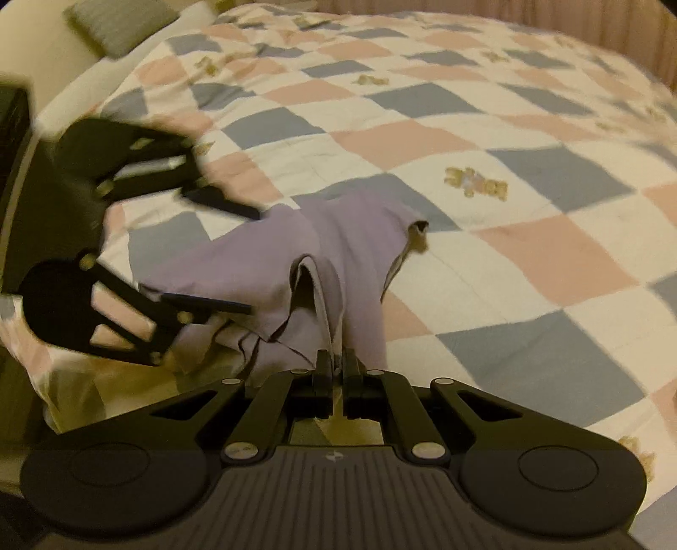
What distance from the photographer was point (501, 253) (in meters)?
0.300

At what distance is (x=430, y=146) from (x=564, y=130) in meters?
0.253

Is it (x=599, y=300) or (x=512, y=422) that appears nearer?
(x=512, y=422)

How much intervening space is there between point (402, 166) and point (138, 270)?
0.382 metres

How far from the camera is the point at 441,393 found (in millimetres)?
82

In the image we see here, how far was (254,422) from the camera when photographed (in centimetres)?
6.7

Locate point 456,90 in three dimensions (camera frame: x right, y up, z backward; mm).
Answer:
(221, 366, -466)

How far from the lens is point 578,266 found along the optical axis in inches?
10.68

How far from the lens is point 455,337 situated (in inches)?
10.10

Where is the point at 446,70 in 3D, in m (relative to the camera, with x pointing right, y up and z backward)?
(0.233, 0.465, -0.522)

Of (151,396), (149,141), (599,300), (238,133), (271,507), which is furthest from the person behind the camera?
(238,133)

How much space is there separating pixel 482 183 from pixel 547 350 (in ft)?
0.706

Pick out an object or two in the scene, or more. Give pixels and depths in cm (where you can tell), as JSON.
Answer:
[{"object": "grey pillow", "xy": [118, 21]}, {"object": "lilac garment", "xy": [295, 253]}, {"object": "checked bedspread", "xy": [423, 140], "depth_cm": 40.5}]

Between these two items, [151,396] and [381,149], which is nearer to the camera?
[151,396]

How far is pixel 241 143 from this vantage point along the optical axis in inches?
18.84

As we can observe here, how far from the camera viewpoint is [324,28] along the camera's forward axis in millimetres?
802

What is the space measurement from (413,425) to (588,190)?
42.4 centimetres

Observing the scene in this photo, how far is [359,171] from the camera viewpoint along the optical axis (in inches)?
15.96
